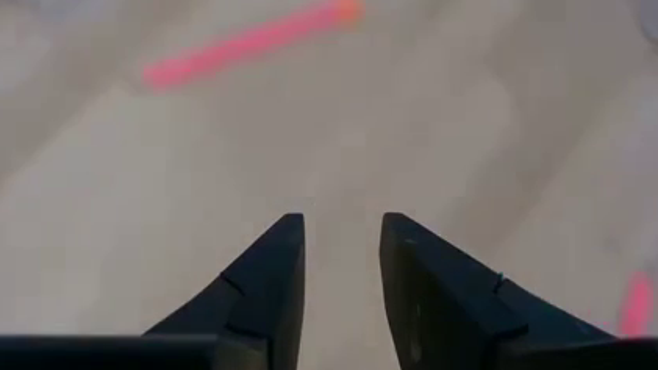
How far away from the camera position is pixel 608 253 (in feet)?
1.265

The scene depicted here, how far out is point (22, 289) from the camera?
312 millimetres

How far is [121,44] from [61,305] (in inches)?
7.23

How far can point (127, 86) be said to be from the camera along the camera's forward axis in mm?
347

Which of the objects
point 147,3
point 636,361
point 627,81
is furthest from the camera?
point 627,81

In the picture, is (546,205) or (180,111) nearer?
(180,111)

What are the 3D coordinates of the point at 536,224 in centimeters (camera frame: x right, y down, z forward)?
(15.0, 2.8, 38.0)

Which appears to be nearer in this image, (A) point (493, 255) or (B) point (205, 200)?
(B) point (205, 200)

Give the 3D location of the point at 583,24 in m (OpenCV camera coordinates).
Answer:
(0.208, -0.133, 0.421)

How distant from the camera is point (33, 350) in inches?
1.41

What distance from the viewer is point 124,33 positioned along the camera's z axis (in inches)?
13.93

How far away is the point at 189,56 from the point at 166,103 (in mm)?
39

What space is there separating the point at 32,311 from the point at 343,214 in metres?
0.211

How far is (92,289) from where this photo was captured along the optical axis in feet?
1.047

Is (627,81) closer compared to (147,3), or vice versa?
(147,3)

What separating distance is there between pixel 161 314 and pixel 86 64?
0.182 meters

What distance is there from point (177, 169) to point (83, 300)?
0.103m

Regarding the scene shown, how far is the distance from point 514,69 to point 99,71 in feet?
1.031

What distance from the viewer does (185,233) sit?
33.6cm

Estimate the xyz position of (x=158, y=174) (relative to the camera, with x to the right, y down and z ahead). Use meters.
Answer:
(-0.117, -0.008, 0.340)

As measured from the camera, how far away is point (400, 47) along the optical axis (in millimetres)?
389

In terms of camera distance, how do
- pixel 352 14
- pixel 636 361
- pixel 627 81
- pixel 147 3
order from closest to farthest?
1. pixel 636 361
2. pixel 147 3
3. pixel 352 14
4. pixel 627 81

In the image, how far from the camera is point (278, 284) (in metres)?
0.074
